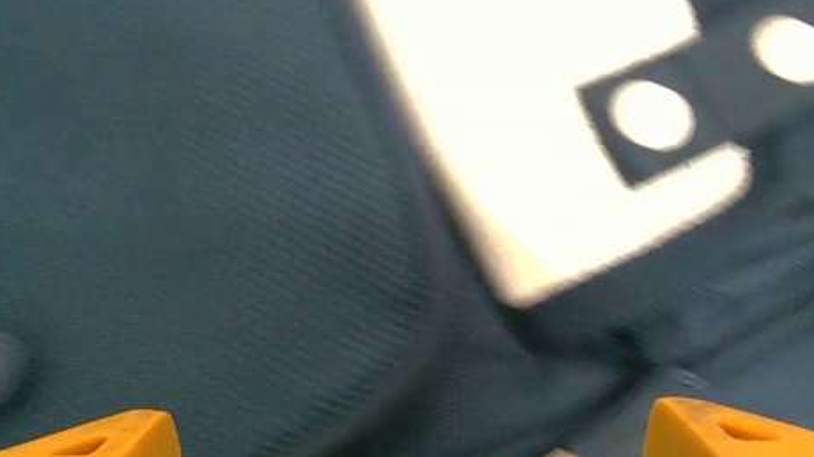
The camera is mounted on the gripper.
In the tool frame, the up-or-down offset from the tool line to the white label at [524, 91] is 2.5 centimetres up.
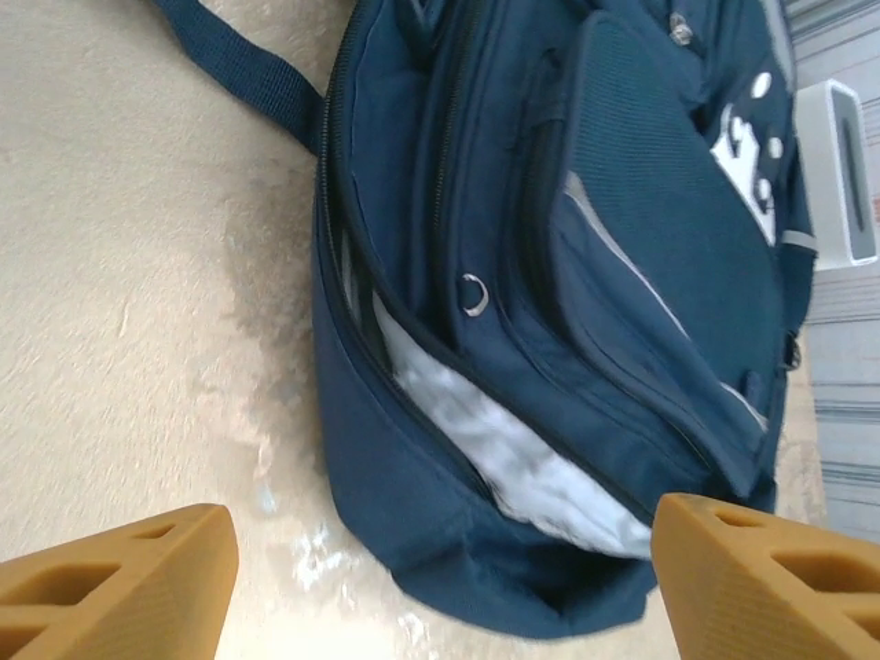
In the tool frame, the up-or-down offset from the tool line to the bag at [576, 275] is 1.1 centimetres up.
